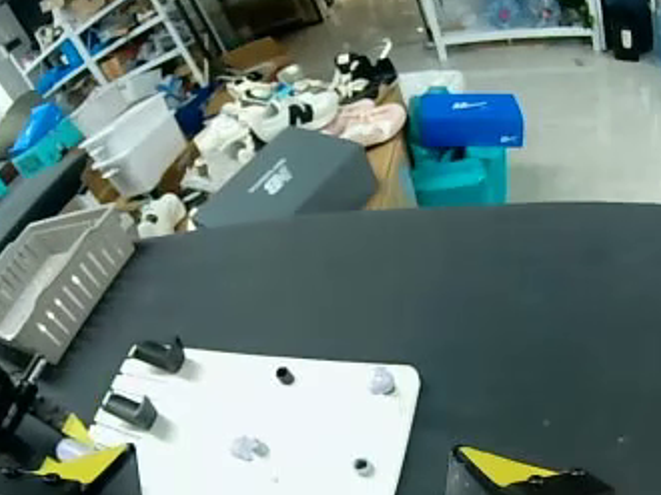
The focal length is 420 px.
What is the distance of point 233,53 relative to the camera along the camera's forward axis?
2896mm

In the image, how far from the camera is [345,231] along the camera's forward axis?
436 millimetres

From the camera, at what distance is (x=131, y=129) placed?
5.515 feet

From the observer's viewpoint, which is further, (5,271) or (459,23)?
(459,23)

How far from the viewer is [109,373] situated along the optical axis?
1.323 feet

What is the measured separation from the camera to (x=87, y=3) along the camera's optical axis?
2906 mm

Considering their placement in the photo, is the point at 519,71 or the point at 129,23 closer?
the point at 519,71

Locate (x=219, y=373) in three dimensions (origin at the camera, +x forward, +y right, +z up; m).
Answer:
(0.341, -0.095, -0.107)

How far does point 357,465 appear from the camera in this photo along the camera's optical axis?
0.236 metres

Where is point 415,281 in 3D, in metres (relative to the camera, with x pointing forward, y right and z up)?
(0.354, 0.073, -0.028)

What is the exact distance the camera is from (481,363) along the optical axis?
276mm

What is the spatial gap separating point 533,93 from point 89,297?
2.343m

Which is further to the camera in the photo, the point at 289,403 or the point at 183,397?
the point at 183,397

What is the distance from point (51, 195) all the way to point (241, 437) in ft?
4.640

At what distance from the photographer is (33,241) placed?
27.31 inches

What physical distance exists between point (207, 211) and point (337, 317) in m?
0.531

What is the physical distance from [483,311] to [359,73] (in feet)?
3.591

